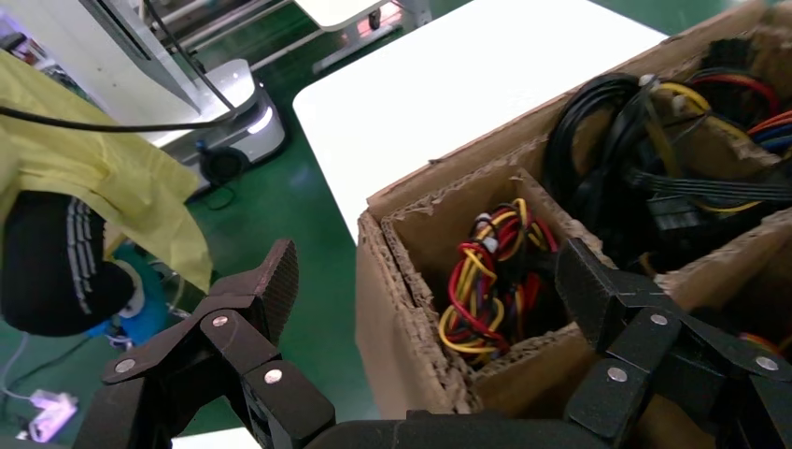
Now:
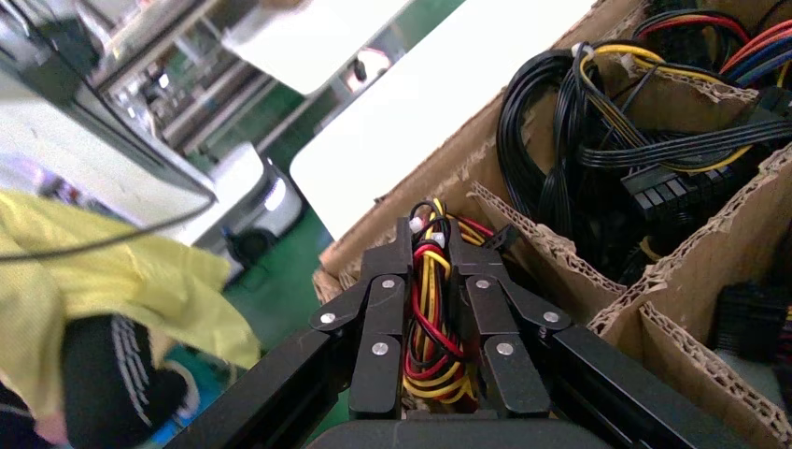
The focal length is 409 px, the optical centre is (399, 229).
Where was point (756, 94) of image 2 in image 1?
[777, 160]
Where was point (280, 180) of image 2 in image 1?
[268, 106]
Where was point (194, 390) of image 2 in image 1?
[140, 295]
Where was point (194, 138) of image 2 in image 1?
[185, 37]
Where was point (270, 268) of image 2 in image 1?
[238, 193]
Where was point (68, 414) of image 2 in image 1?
[9, 288]
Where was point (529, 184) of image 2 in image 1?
[566, 182]
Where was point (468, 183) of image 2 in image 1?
[514, 169]
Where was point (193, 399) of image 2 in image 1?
[138, 303]
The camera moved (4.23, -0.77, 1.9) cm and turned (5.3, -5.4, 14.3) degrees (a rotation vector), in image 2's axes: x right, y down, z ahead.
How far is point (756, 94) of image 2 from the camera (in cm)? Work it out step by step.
In image 1: (777, 160)
Lens distortion: small
Corrected for the turn = (777, 160) rotated by (-5.3, 5.4, -14.3) degrees = (818, 91)
Parallax in x = 818 - 756 = 62 px
Pixels from centre = 818 - 399 = 419 px
Depth = (focal length × move right - pixels from centre × move ahead) / parallax = (409 × 4.23 - 419 × 1.9) / 62 = (1730.07 - 796.1) / 62 = 933.97 / 62 = 15.1 cm
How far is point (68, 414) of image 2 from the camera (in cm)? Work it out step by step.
In image 1: (9, 288)
Lens distortion: small
Corrected for the turn = (9, 288) rotated by (-5.3, 5.4, -14.3) degrees = (96, 407)
Parallax in x = 96 - 68 = 28 px
Pixels from centre = 96 - 399 = -303 px
Depth = (focal length × move right - pixels from centre × move ahead) / parallax = (409 × 4.23 - (-303) × 1.9) / 28 = (1730.07 - (-575.7)) / 28 = 2305.77 / 28 = 82.3 cm
